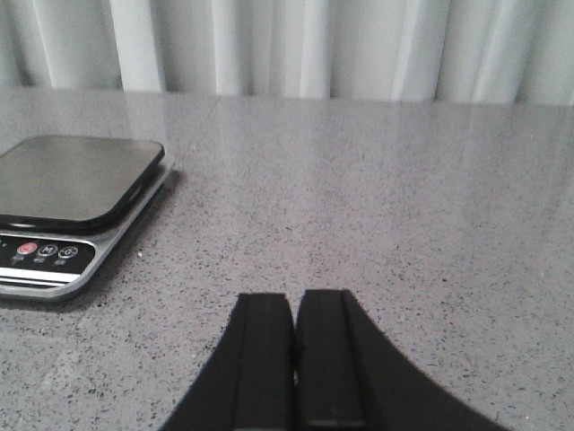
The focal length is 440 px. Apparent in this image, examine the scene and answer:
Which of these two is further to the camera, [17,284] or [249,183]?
[249,183]

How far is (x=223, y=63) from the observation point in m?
0.67

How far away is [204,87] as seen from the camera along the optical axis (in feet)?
2.31

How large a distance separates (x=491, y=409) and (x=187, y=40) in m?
0.62

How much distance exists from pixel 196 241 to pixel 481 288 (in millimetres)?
213

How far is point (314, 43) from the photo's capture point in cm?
64.7

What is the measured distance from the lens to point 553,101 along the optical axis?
27.09 inches

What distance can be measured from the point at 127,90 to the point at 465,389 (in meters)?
0.64

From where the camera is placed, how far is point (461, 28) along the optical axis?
64.9cm

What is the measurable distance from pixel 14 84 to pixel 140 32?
0.24 m

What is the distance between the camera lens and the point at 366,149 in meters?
0.52

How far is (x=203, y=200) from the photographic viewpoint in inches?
16.05

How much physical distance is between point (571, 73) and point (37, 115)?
76.4 cm

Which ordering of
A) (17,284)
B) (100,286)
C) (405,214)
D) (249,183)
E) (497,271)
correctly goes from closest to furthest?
(17,284), (100,286), (497,271), (405,214), (249,183)

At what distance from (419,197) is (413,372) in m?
0.36

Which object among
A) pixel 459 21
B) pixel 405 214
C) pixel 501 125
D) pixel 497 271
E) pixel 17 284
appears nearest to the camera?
pixel 17 284

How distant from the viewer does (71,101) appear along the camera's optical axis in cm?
63.8

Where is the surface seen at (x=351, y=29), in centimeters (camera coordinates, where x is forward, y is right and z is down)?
(65.4, 9.9, -25.9)

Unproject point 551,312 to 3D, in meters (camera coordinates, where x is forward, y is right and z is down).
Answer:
(0.290, 0.174, 0.070)

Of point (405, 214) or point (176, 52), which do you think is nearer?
point (405, 214)

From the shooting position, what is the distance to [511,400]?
0.766 feet

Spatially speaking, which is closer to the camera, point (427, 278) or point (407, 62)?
point (427, 278)

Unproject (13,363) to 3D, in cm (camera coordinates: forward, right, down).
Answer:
(24.9, -15.1, 8.8)
